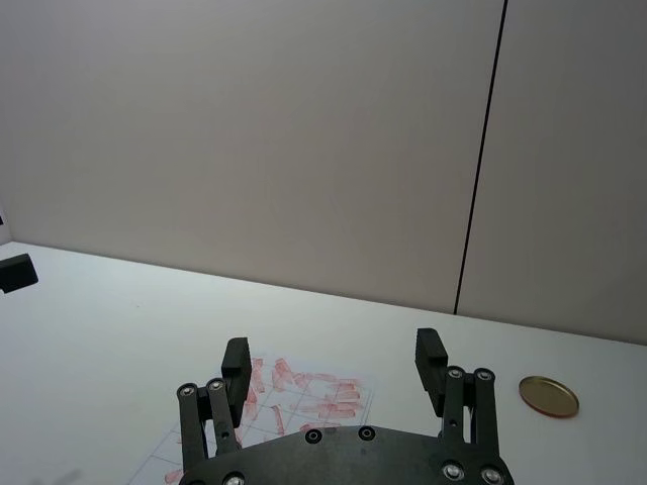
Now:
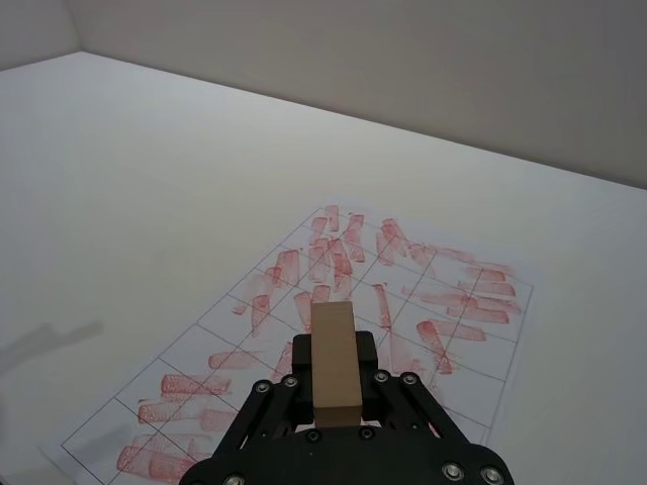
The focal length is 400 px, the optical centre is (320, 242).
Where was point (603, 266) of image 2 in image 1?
[412, 369]
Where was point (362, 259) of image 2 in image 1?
[263, 390]
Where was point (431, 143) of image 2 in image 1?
[307, 297]
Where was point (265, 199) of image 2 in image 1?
[191, 356]
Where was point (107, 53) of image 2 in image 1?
[40, 242]
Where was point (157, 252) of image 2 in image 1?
[115, 409]
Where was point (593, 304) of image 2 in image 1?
[405, 395]
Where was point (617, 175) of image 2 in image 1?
[424, 305]
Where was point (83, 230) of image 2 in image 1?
[51, 402]
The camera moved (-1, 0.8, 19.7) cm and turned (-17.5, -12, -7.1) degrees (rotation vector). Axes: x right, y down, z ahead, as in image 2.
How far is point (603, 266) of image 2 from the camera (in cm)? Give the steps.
Match in image 1: (412, 369)
Lens distortion: small
With the camera's turn undone = (412, 369) rotated by (17.5, 12, 7.1) degrees = (489, 262)
Parallax in x = 489 − 603 = -114 px
Pixels from centre = 489 − 320 = 169 px
Depth = (focal length × move right − pixels from centre × move ahead) / parallax = (400 × (-1) − 169 × 19.7) / (-114) = (-400 − 3329.3) / (-114) = -3729.3 / (-114) = 32.7 cm
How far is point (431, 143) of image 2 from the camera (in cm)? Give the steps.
Match in image 1: (307, 297)
Lens distortion: small
With the camera's turn undone = (307, 297) rotated by (17.5, 12, 7.1) degrees = (393, 177)
Parallax in x = 393 − 431 = -38 px
Pixels from centre = 393 − 320 = 73 px
Depth = (focal length × move right − pixels from centre × move ahead) / parallax = (400 × (-1) − 73 × 19.7) / (-38) = (-400 − 1438.1) / (-38) = -1838.1 / (-38) = 48.4 cm
